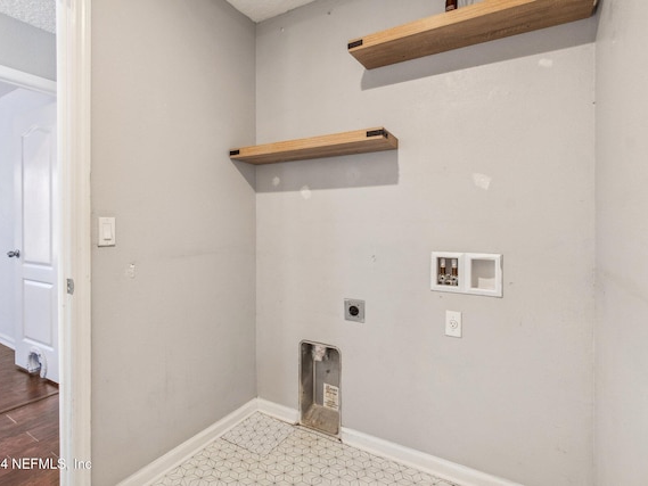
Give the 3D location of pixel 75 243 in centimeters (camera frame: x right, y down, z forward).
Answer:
(-94, 0, 128)

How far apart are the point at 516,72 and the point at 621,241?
83cm

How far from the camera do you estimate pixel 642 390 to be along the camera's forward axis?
2.44 ft

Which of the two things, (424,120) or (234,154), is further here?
(234,154)

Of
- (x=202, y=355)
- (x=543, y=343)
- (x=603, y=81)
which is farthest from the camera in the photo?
(x=202, y=355)

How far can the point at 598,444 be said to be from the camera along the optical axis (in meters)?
1.18

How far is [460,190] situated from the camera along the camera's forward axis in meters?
1.47

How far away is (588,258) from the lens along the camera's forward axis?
1245 mm

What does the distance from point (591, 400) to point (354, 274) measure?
108cm

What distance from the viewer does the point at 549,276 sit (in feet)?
4.31

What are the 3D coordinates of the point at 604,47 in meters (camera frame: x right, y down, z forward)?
(0.94, -0.66, 1.10)

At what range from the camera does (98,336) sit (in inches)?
53.1

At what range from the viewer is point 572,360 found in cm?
128

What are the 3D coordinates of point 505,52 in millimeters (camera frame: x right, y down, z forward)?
(759, -797, 1375)

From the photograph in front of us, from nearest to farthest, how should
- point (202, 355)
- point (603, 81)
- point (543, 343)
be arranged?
point (603, 81), point (543, 343), point (202, 355)

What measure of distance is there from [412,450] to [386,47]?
1876 mm

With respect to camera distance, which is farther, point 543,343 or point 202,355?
point 202,355

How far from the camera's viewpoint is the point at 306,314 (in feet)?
6.28

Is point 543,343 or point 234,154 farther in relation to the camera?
point 234,154

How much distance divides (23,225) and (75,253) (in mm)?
2071

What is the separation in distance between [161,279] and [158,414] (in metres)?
0.64

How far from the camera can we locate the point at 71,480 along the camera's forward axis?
1283 millimetres

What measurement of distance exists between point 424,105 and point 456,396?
4.45 feet
